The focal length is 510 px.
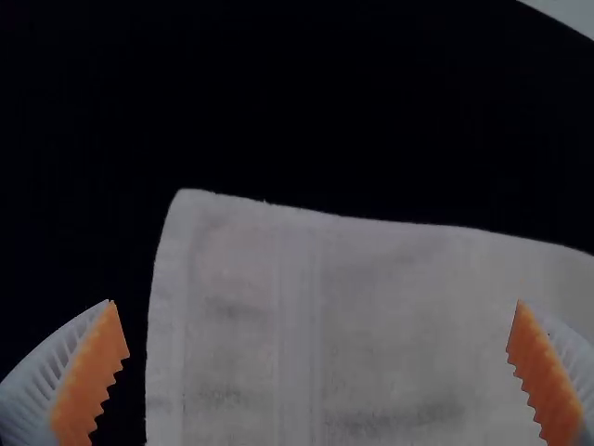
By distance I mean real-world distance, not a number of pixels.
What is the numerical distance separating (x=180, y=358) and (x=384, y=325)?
11.5 centimetres

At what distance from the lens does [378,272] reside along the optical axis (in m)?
0.30

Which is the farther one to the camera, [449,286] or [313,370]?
[449,286]

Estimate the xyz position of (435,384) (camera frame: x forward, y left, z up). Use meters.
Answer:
(0.279, -0.065, -0.088)

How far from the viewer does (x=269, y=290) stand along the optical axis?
0.886 ft

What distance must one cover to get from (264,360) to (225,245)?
0.07 metres

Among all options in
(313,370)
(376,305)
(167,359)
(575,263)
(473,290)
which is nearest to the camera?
(167,359)

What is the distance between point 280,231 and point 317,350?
70 millimetres

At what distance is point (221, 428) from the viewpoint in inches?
9.06

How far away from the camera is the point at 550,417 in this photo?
0.10 meters

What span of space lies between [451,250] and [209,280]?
15.6cm

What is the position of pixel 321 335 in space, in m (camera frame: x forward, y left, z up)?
(0.269, 0.001, -0.055)

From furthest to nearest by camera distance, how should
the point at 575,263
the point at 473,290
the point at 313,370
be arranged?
the point at 575,263, the point at 473,290, the point at 313,370

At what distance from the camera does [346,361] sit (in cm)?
26.7

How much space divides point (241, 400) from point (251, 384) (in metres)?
0.01

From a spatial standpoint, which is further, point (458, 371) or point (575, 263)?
point (575, 263)

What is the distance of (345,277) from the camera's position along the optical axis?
0.29m

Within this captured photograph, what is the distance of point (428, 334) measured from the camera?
0.29 metres

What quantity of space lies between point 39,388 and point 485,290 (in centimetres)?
28.7

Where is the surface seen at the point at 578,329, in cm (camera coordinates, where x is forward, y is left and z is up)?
(33.9, -19.4, -7.4)

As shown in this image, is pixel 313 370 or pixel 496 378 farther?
pixel 496 378

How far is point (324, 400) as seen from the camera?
0.834ft

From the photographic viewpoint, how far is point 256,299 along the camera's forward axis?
0.27 m
